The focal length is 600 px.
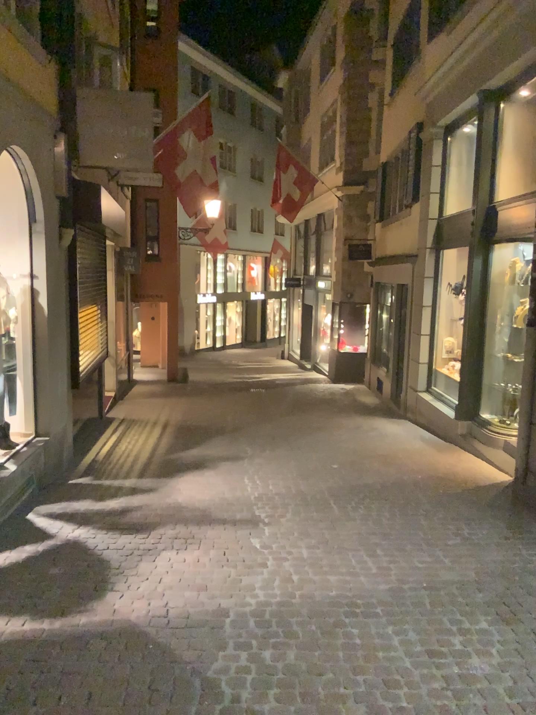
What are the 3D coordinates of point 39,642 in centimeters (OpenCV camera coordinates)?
(-109, 141, 286)

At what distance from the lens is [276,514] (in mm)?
4855

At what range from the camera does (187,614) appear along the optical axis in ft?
10.4

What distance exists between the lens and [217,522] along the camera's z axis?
15.1ft

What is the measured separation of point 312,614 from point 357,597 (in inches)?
13.9

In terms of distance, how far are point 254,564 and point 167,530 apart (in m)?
0.83

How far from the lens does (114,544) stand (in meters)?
4.09

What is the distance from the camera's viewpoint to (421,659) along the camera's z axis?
9.31 ft

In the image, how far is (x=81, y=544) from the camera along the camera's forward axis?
4.06m

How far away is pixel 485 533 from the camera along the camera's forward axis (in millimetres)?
4539

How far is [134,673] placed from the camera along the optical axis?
8.69 feet

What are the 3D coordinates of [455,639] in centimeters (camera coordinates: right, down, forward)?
(95, 147, 302)

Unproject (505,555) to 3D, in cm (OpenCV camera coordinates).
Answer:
(165, 142, 412)

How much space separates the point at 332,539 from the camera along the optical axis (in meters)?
4.36
